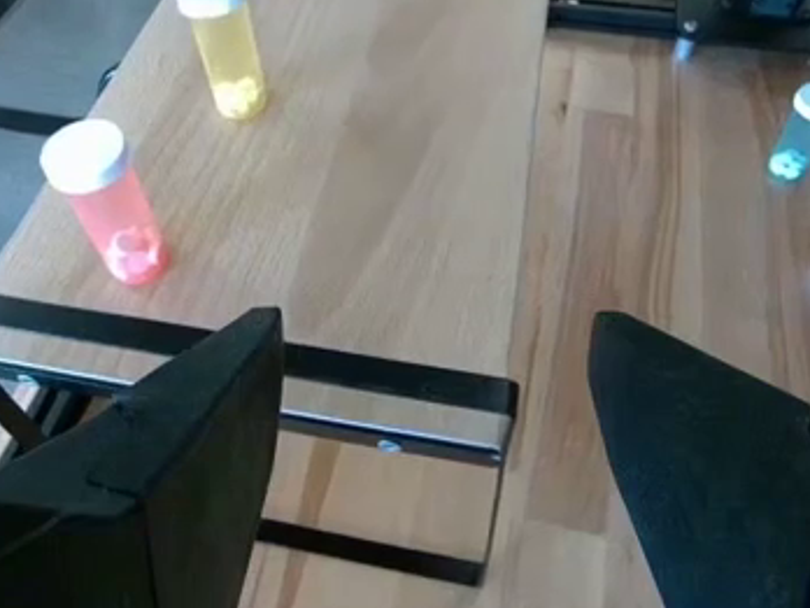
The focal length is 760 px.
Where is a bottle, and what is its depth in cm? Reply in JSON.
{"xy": [222, 36], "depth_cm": 30.1}
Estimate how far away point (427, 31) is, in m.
0.362
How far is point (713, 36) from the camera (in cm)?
54.6
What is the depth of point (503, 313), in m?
0.262
